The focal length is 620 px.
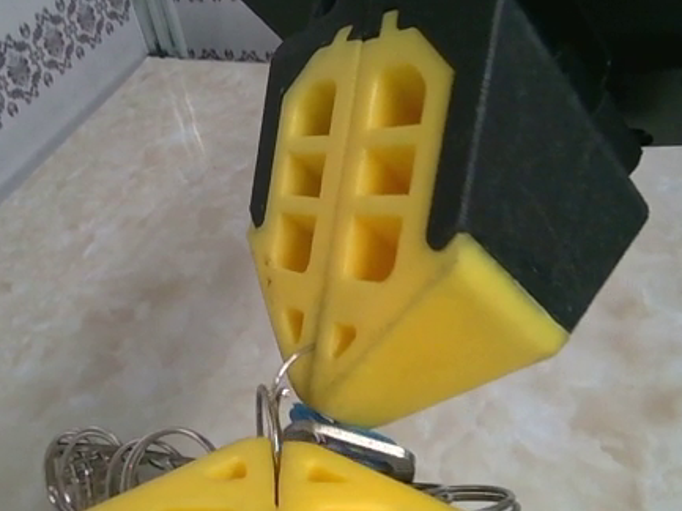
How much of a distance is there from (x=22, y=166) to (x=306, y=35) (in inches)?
23.36

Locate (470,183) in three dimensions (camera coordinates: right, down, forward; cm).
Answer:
(1.7, -0.9, 8.4)

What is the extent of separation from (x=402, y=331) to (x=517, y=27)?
0.147ft

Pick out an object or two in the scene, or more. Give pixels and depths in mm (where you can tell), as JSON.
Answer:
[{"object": "blue-capped key", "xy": [350, 434], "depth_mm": 104}, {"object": "thin wire ring", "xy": [271, 417]}]

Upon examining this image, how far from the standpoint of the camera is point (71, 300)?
1.506 feet

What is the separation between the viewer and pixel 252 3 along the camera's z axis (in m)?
0.141

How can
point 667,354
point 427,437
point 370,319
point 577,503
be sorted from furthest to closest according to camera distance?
point 667,354 → point 427,437 → point 577,503 → point 370,319

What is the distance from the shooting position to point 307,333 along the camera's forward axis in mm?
104

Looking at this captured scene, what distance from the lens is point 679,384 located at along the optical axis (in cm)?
37.0

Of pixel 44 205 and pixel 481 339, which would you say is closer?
pixel 481 339

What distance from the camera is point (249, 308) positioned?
1.438 feet

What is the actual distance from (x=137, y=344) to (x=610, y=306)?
0.314 meters

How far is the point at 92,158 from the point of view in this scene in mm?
597

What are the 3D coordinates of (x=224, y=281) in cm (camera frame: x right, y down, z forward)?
(-8.8, 1.9, 46.0)

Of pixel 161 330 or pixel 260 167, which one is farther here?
pixel 161 330

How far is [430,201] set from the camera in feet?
0.289

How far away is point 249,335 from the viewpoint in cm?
42.2

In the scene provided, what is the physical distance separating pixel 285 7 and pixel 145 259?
14.94 inches
